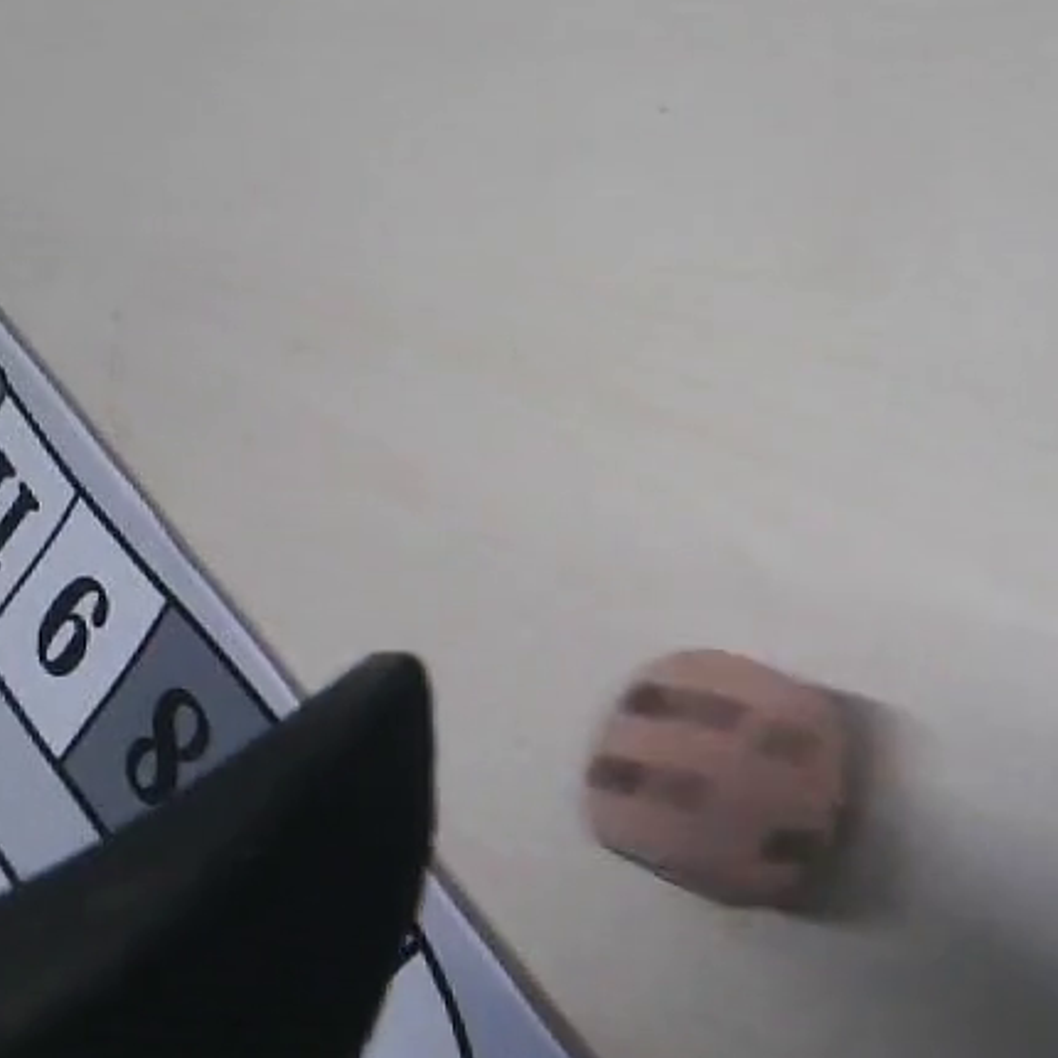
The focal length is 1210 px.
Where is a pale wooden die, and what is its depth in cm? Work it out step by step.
Position in the image: (766, 768)
Endpoints: (680, 883), (768, 667)
Apparent size = sqrt((768 - 680)^2 + (883 - 667)^2) = 233 px
Actual size: about 3.5 cm
Depth = focal length * actual size / apparent size = 1210 * 3.5 / 233 = 18.2 cm
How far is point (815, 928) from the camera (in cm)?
19.3
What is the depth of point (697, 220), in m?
0.244
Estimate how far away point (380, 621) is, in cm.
24.7
